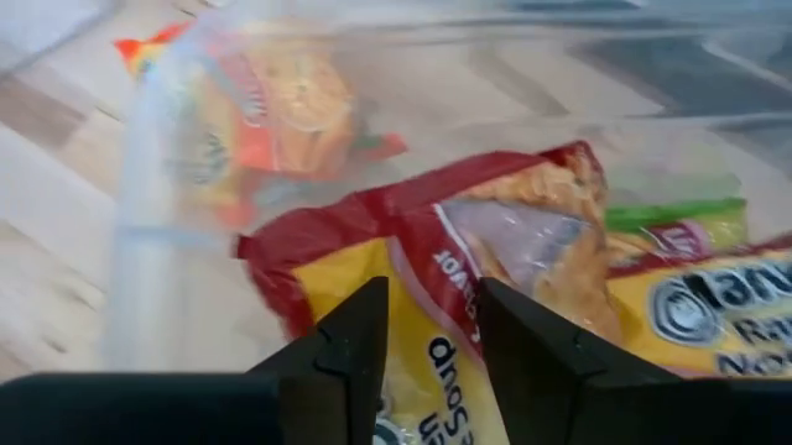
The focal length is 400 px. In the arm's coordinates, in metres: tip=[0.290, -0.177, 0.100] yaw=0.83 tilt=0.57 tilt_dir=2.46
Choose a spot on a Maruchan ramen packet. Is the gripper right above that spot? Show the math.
Maruchan ramen packet: at (496, 216)
Spot straight below the gripper: (434, 293)
Offset right in the picture ≈ 0.018 m
Offset up in the picture ≈ 0.022 m
Picture right, in the arm's axes = (cos(yaw), sin(yaw)) = (cos(0.83), sin(0.83)) = (0.675, 0.738)
Picture up, in the arm's axes = (-sin(yaw), cos(yaw)) = (-0.738, 0.675)
Move = offset right * picture right + offset up * picture up = 0.018 * (0.675, 0.738) + 0.022 * (-0.738, 0.675) = (-0.004, 0.028) m
Target = tip + move = (0.290, -0.177) + (-0.004, 0.028) = (0.286, -0.149) m
Length of the move = sqrt((-0.004)^2 + 0.028^2) = 0.028 m
Lined up (within 0.02 m)? 0.028 >= 0.02, so no
